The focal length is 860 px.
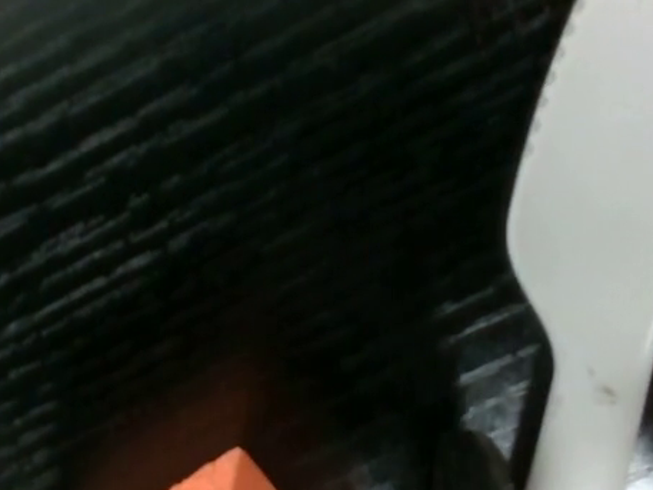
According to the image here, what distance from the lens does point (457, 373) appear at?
0.11 m

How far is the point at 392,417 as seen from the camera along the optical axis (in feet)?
0.38

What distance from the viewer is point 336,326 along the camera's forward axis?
113mm

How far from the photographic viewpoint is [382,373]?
0.11 metres

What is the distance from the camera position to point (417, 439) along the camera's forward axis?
0.381ft
